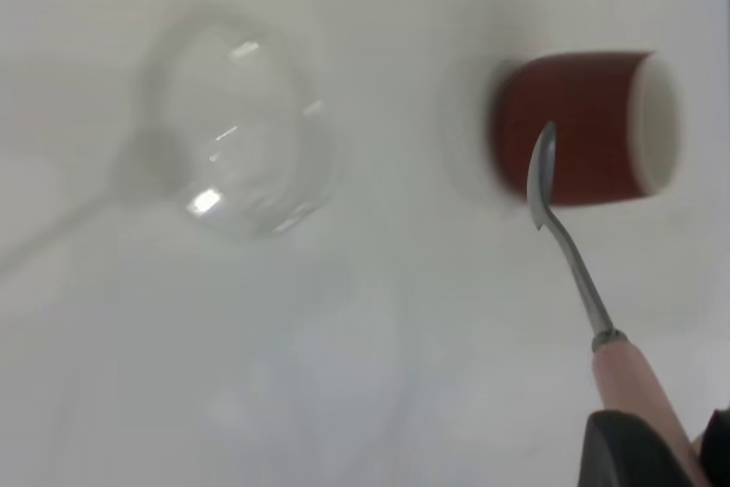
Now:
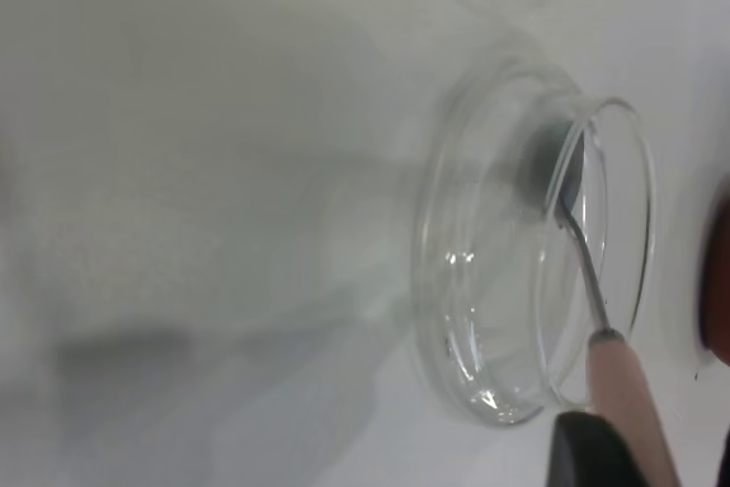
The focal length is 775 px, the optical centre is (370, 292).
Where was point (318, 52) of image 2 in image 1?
[71, 40]
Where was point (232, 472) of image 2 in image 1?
[66, 267]
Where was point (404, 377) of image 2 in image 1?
[185, 218]
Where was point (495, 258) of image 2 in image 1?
[250, 143]
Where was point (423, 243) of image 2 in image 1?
[181, 138]
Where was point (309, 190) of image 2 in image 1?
[83, 115]
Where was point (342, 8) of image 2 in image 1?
[83, 13]
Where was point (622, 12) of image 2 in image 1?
out of view
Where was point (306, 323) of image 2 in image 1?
[99, 188]
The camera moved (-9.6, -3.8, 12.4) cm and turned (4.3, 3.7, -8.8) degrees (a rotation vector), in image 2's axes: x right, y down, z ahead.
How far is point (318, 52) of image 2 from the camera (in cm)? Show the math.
Same point in image 1: (71, 40)
Lens distortion: small
With the camera's turn undone = (71, 40) rotated by (-4.3, -3.7, 8.8) degrees = (58, 51)
Parallax in x = 58 - 318 = -260 px
Pixels from centre = 58 - 370 = -312 px
Depth = (focal length * move right - pixels from centre * move ahead) / parallax = (775 * (-9.6) - (-312) * 12.4) / (-260) = (-7440 - (-3868.8)) / (-260) = -3571.2 / (-260) = 13.7 cm
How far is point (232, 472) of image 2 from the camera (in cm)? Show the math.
Same point in image 1: (66, 267)
Lens distortion: small
With the camera's turn undone = (66, 267) rotated by (-4.3, -3.7, 8.8) degrees = (11, 274)
Parallax in x = 11 - 232 = -221 px
Pixels from centre = 11 - 370 = -359 px
Depth = (focal length * move right - pixels from centre * move ahead) / parallax = (775 * (-9.6) - (-359) * 12.4) / (-221) = (-7440 - (-4451.6)) / (-221) = -2988.4 / (-221) = 13.5 cm
